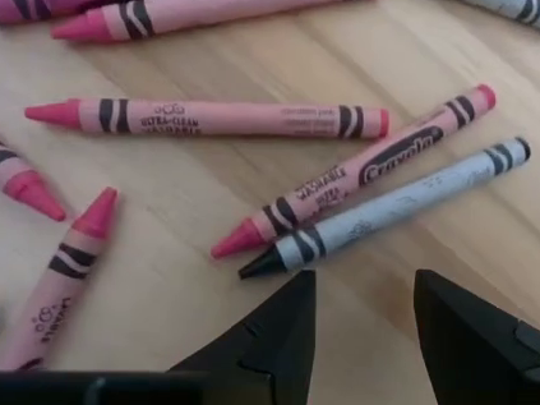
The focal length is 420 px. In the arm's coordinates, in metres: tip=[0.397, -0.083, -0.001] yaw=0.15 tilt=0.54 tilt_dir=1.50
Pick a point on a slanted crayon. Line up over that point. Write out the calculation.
Slanted crayon: at (59, 288)
Where the gripper would land: (369, 283)
Gap right in the image ≈ -0.076 m
Gap up in the image ≈ -0.002 m
Image right, in the arm's axes = (cos(yaw), sin(yaw)) = (cos(0.15), sin(0.15)) = (0.989, 0.149)
Image up, in the arm's axes = (-sin(yaw), cos(yaw)) = (-0.149, 0.989)
Move = gap right × image right + gap up × image up = -0.076 × (0.989, 0.149) + (-0.002) × (-0.149, 0.989) = (-0.075, -0.013) m
Goal = tip + move = (0.397, -0.083) + (-0.075, -0.013) = (0.322, -0.096) m
Length of the move = √((-0.075)² + (-0.013)²) = 0.076 m
Lined up already (within 0.02 m)? 0.076 ≥ 0.02, so no
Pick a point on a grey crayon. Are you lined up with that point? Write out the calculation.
Grey crayon: at (527, 5)
Where the gripper would land: (369, 283)
Gap right in the image ≈ 0.050 m
Gap up in the image ≈ 0.086 m
Image right, in the arm's axes = (cos(yaw), sin(yaw)) = (cos(0.15), sin(0.15)) = (0.989, 0.149)
Image up, in the arm's axes = (-sin(yaw), cos(yaw)) = (-0.149, 0.989)
Move = gap right × image right + gap up × image up = 0.050 × (0.989, 0.149) + 0.086 × (-0.149, 0.989) = (0.037, 0.093) m
Goal = tip + move = (0.397, -0.083) + (0.037, 0.093) = (0.434, 0.010) m
Length of the move = √(0.037² + 0.093²) = 0.100 m
Lined up (within 0.02 m)? 0.100 ≥ 0.02, so no
